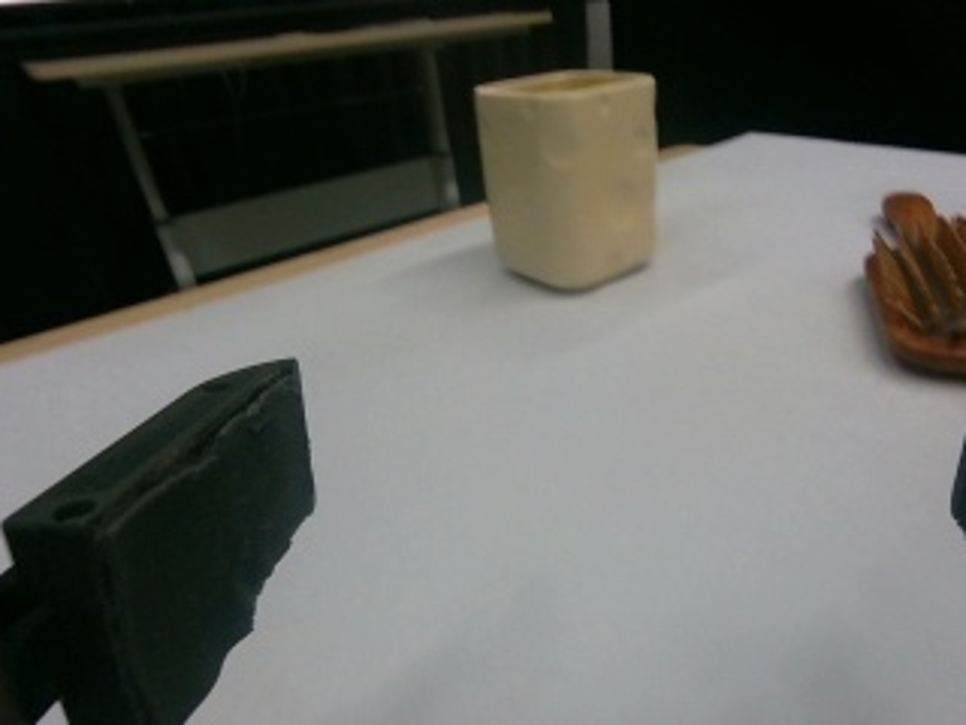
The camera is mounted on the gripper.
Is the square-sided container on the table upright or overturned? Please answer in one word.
Upright

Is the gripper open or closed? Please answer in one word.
Open

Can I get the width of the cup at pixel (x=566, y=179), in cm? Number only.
10

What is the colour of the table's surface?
White or pale grey

